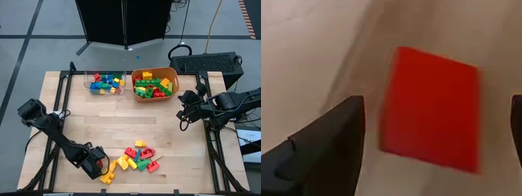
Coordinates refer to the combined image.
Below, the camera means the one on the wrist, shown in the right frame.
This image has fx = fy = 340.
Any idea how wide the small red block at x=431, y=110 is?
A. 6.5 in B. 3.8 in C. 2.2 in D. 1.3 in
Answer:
D.
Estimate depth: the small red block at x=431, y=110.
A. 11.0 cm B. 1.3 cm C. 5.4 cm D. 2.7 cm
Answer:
A.
